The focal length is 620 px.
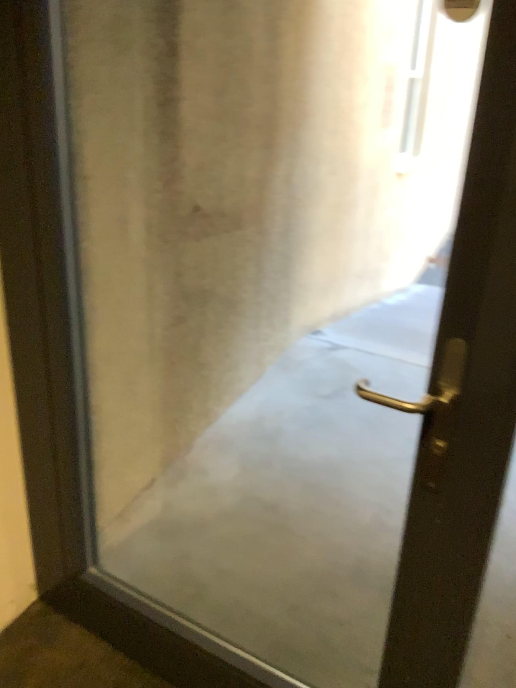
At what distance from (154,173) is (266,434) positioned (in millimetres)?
1363

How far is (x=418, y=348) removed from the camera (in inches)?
139

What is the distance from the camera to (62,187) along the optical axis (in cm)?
139

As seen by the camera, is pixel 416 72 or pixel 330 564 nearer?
pixel 330 564

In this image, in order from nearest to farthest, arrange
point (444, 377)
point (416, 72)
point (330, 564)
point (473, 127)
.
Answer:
1. point (473, 127)
2. point (444, 377)
3. point (330, 564)
4. point (416, 72)

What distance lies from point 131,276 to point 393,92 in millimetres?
1852

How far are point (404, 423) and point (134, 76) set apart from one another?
2.05 m

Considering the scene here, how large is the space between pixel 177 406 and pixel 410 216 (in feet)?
5.22

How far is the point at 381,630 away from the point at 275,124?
2.36m

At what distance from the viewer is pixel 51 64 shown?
1286 millimetres

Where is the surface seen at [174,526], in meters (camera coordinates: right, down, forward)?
(-0.30, 0.67, 2.29)

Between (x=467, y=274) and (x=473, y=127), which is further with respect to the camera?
(x=467, y=274)

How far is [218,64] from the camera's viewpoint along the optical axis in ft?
8.08

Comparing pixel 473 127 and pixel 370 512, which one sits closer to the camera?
pixel 473 127

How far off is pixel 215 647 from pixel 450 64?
2.76 meters

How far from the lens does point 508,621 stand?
1.97 metres

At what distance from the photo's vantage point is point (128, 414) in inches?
84.1

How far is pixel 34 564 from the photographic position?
73.4 inches

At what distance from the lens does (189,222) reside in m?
2.32

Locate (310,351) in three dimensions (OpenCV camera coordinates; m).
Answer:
(0.32, 0.05, 3.80)

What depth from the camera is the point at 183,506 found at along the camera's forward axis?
240 cm

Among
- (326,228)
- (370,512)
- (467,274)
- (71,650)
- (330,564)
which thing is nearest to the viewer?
(467,274)

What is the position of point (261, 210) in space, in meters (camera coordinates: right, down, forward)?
(0.02, -0.68, 3.18)
